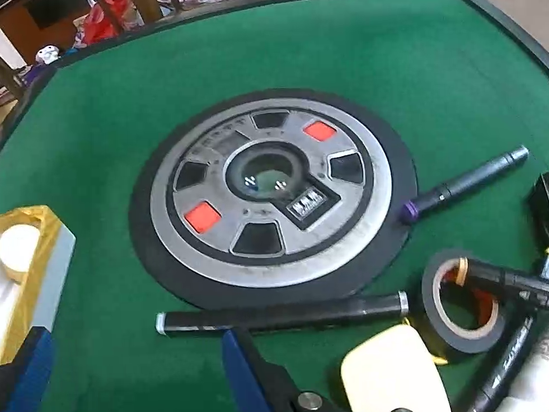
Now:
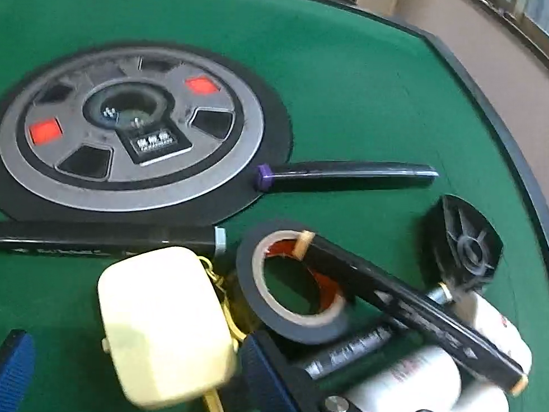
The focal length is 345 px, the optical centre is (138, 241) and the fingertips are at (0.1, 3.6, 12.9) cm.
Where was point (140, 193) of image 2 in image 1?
[318, 258]
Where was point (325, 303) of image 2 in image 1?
[486, 311]
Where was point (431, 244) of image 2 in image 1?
[542, 225]
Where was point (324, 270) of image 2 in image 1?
[481, 286]
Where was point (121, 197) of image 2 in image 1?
[304, 267]
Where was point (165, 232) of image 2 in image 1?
[362, 302]
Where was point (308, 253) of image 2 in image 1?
[468, 279]
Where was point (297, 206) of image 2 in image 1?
[440, 228]
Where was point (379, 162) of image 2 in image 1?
[487, 160]
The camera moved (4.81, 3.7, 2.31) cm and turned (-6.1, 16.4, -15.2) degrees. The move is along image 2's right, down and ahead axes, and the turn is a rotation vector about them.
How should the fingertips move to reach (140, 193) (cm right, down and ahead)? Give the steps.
Match in image 1: (318, 258)
Lens distortion: too large to triangulate
Depth by eye ~ 19.3 cm
Right of the camera = (x - centre x) * depth / focal length = (140 - 138) * 19.3 / 345 = 0.1 cm
Down from the camera = (y - centre y) * depth / focal length = (193 - 241) * 19.3 / 345 = -2.7 cm
Offset = (right, down, depth) - fingertips = (0.1, -2.7, 19.3) - (0.1, 3.6, 12.9) = (0.0, -6.3, 6.4) cm
Between the fingers? no
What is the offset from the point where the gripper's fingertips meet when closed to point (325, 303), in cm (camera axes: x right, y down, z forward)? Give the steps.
Match in image 1: (486, 311)
Lens distortion: too large to triangulate
Depth by eye ~ 14.1 cm
Right of the camera ~ 8.7 cm
Down from the camera ~ 2.9 cm
Offset = (right, down, depth) - fingertips = (8.7, 2.9, 14.1) - (0.1, 3.6, 12.9) = (8.6, -0.7, 1.2) cm
Between the fingers? no
